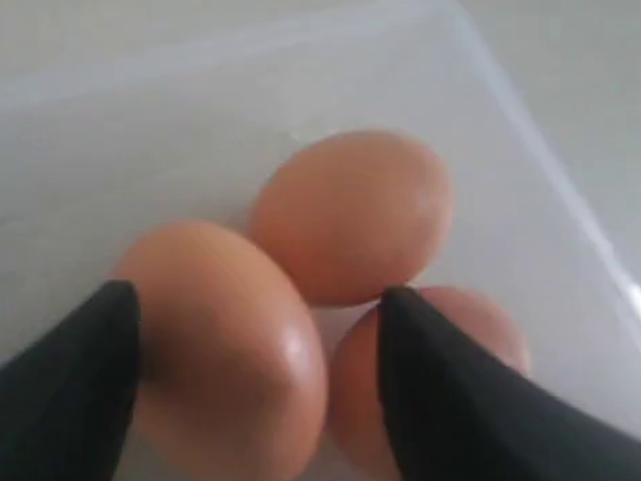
### Pick the farther one: the point at x=568, y=352 or the point at x=211, y=236.
the point at x=568, y=352

### Which of these is closer to the viewer: the point at x=116, y=18 or the point at x=359, y=157?
the point at x=359, y=157

### How far does the point at x=97, y=350 lie from the point of view of this shot? No need to be exact. Say it as you would aloud.
one hundred eight millimetres

### Is the point at x=97, y=6 at a shallower depth than the point at x=479, y=162?
yes

### Estimate, in the real 3D scene, the distance from the point at x=211, y=236 to the point at x=116, y=18. No need to be exact. Say it as you would aloud.
one hundred millimetres

### Q: distance between the point at x=97, y=350 and the point at x=359, y=157? No need to be exact. Say it as you would aloud.
eighty-four millimetres

### Straight-line distance, the point at x=568, y=352 to the point at x=479, y=162? No need to be exact. Say it as you would aloud.
sixty-nine millimetres

